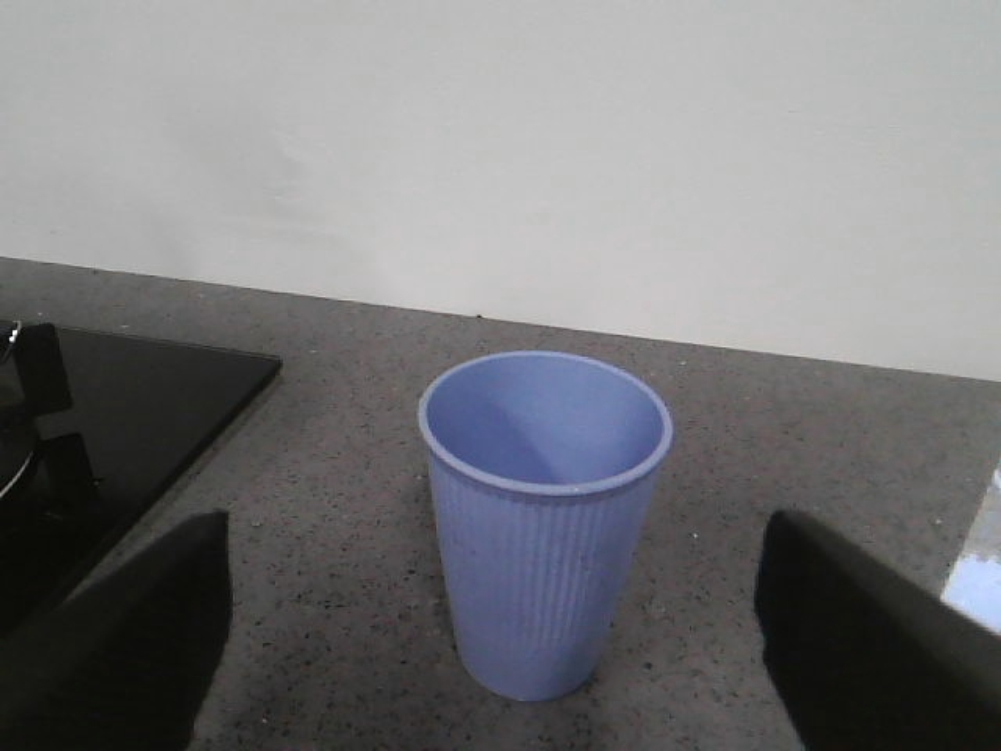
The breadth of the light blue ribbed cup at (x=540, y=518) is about 6.9 cm.
